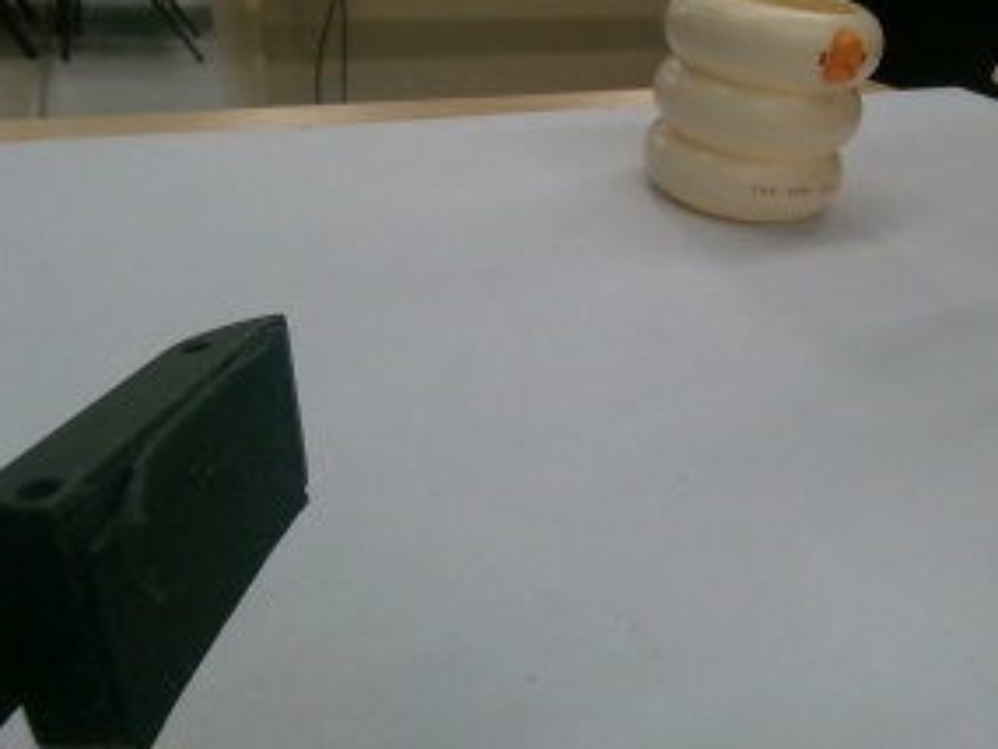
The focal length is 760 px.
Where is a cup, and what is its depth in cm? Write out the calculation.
Location: (758, 99)
Endpoints: (652, 84), (859, 121)
Span in pixels = sqrt((859 - 652)**2 + (121 - 84)**2) = 210 px
Physical span ~ 10.0 cm
Distance from the camera = focal length * physical span / span in pixels = 760 * 10.0 / 210 = 36.2 cm
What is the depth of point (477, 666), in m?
0.159
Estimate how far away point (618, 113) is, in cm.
51.1
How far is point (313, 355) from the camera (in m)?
0.244
